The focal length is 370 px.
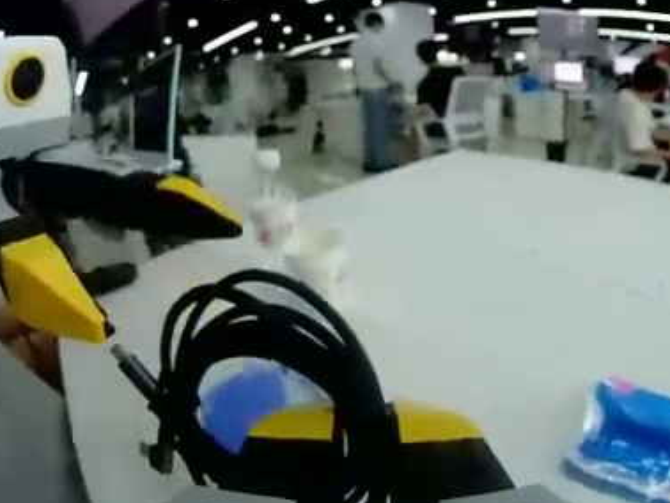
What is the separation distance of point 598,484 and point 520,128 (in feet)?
15.093

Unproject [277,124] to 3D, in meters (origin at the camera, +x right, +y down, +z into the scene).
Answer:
(-0.779, -1.667, 4.751)

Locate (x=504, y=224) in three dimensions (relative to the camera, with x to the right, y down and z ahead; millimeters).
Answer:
(286, -45, 592)

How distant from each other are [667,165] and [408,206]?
6.348 feet

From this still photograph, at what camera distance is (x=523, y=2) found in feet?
12.877

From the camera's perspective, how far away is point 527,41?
4.084 meters

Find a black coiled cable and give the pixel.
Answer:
(254,383)

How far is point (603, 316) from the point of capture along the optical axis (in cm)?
33.4

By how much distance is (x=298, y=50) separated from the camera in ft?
14.883

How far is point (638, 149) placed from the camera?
5.312 feet

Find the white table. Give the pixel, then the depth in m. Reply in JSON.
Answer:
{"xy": [640, 280], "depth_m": 0.370}

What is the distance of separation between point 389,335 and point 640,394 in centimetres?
25.1

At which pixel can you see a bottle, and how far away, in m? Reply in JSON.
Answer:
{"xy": [264, 201], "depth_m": 0.446}

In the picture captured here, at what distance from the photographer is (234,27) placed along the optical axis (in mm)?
4352

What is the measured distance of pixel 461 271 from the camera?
0.471 metres

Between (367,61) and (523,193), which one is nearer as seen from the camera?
(523,193)

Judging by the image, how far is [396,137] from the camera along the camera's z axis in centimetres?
337.3

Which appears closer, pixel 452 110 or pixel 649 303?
pixel 649 303

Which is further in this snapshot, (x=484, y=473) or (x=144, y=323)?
(x=144, y=323)

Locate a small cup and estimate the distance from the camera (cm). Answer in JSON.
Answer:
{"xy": [312, 254], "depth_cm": 39.8}

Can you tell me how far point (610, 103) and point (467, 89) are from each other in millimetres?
1104

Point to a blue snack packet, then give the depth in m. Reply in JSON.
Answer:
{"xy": [649, 440], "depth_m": 0.171}
